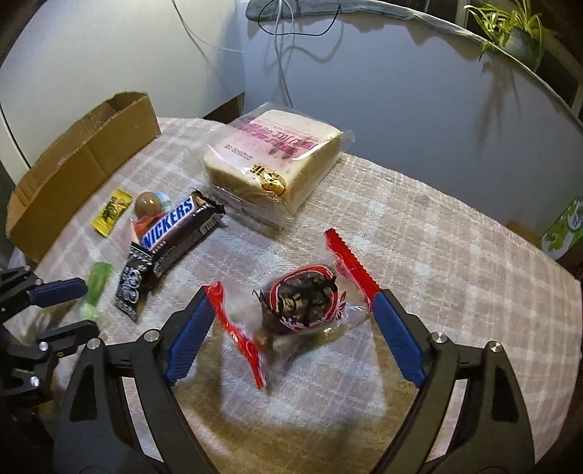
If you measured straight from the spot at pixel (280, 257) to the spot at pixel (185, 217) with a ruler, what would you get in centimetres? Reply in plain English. distance from the spot at pixel (280, 257) to the spot at pixel (185, 217) is roughly 7.0 cm
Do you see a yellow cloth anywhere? no
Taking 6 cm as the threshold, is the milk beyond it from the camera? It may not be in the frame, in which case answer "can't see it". can't see it
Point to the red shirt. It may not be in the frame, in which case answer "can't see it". can't see it
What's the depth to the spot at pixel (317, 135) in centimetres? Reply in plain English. From where the picture was taken, the spot at pixel (317, 135) is about 17.3 cm away.
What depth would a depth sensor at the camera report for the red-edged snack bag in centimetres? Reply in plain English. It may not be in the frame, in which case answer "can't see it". The photo places the red-edged snack bag at a depth of 9.7 cm.
